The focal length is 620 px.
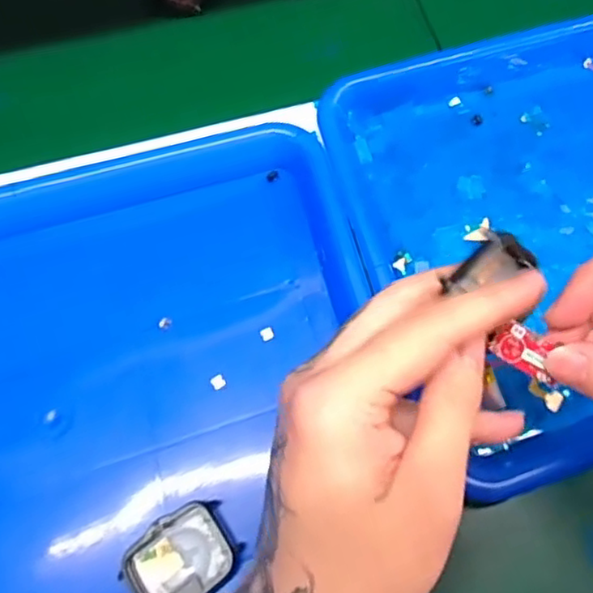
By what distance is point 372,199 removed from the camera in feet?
1.181

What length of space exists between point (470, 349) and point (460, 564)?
0.485 feet

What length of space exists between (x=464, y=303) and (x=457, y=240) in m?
0.159

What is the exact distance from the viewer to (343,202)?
0.343 metres

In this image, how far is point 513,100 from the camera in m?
0.375

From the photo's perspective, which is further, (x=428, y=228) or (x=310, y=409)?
(x=428, y=228)

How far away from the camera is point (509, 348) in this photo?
229mm

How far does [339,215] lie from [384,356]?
6.28 inches

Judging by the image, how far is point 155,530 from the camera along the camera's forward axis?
321mm

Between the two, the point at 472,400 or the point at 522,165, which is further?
the point at 522,165

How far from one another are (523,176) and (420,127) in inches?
2.81

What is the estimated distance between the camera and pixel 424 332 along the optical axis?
19.5 cm

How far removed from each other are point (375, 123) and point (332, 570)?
0.263 meters

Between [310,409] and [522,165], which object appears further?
[522,165]

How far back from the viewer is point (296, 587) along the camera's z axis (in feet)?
0.661

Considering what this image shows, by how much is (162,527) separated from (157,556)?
0.013 metres

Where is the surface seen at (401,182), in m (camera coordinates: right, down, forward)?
(0.064, -0.070, 0.363)

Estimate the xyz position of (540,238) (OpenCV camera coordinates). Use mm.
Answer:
(144, -34, 345)

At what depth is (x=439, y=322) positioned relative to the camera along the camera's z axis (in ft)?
0.640

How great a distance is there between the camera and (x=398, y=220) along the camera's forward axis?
0.354 meters

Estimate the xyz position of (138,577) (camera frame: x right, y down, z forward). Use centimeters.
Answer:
(-6.6, 12.1, 31.7)
